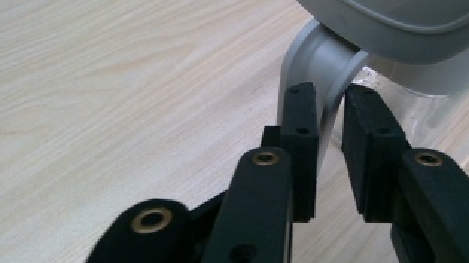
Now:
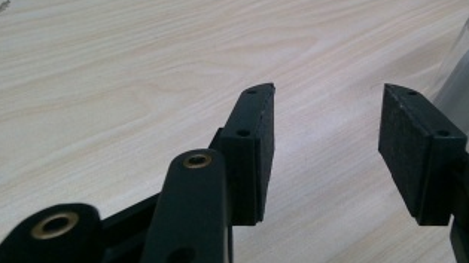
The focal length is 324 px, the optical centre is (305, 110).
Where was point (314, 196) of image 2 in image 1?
hidden
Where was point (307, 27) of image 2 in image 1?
[184, 34]
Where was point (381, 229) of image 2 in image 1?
hidden
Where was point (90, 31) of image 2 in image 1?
out of view
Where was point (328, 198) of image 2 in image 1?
hidden
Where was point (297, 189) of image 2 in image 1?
hidden
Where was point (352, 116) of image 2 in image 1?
[230, 128]
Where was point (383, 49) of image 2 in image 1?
[268, 47]
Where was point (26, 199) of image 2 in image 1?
out of view
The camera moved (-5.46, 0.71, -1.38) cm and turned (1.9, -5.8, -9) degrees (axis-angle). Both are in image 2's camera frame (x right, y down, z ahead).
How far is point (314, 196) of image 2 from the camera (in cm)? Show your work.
In image 1: hidden, so can't triangulate
Estimated depth ≈ 16.8 cm
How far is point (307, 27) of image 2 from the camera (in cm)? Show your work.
In image 1: (184, 34)
Lens distortion: small
Without the rotation = (184, 34) rotated by (-1.9, 5.8, 9) degrees = (233, 33)
Parallax in x = 233 − 307 = -74 px
Pixels from centre = 233 − 305 = -72 px
Depth = (focal length × move right − pixels from centre × move ahead) / parallax = (324 × (-5.46) − (-72) × (-1.38)) / (-74) = (-1769.04 − 99.36) / (-74) = -1868.4 / (-74) = 25.2 cm
